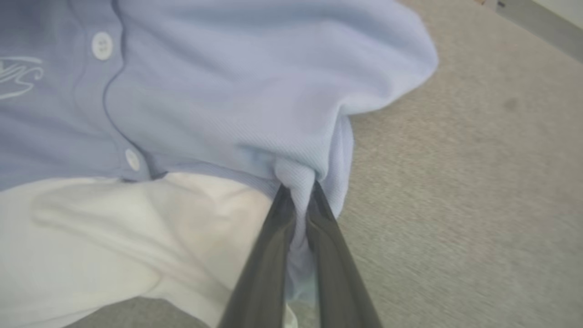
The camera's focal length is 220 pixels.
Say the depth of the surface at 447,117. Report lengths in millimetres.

142 millimetres

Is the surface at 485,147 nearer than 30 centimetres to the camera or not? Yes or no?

Yes

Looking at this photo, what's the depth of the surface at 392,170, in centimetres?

13.0 centimetres

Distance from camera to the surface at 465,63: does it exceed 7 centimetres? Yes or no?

Yes

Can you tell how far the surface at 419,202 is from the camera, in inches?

5.0 inches

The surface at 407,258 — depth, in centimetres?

11.9 centimetres

